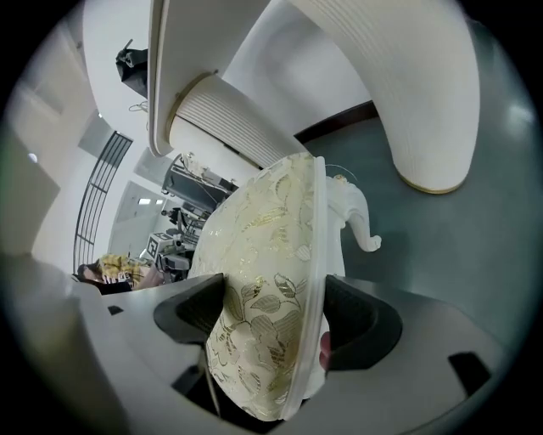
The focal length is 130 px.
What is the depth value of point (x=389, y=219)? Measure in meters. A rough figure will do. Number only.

0.35

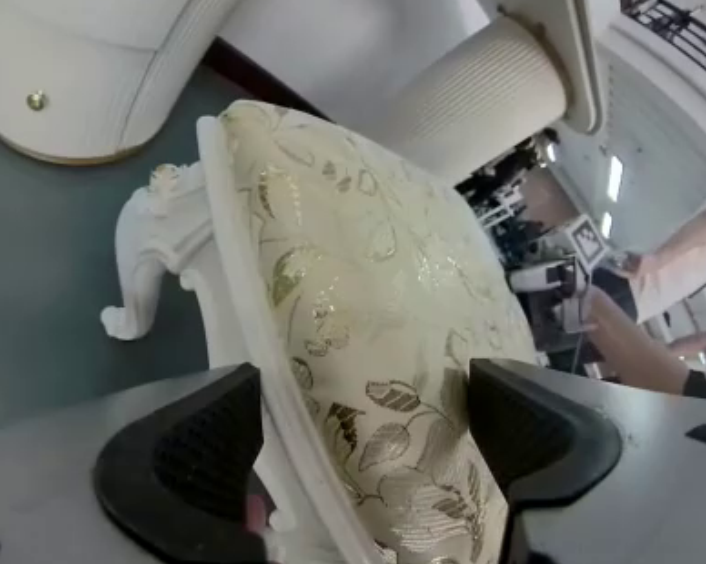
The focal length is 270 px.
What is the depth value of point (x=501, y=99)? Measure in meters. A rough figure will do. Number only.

0.44

